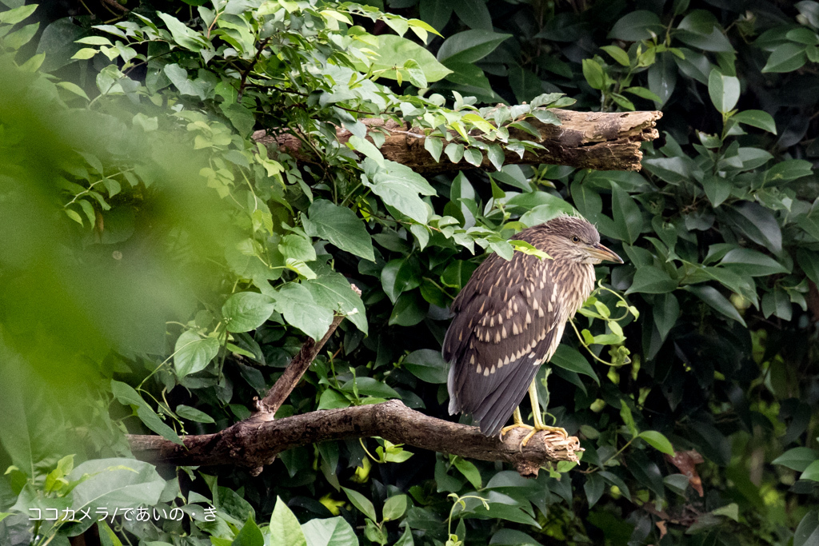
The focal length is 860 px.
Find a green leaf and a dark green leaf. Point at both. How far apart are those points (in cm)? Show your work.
Green leaf: pixel (114, 484), depth ≈ 100.2 cm
Dark green leaf: pixel (469, 45), depth ≈ 163.4 cm
Difference in the image plane ≈ 81.7 cm
Depth difference = 163.4 - 100.2 = 63.2 cm
Distance = √(difference in the image plane² + depth difference²) = √(81.7² + 63.2²) = 103.3 cm
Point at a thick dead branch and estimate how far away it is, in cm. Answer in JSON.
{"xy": [354, 427], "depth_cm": 129.0}
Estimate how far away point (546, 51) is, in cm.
188.9
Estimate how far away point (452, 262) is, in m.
1.55
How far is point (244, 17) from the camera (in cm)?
115.7
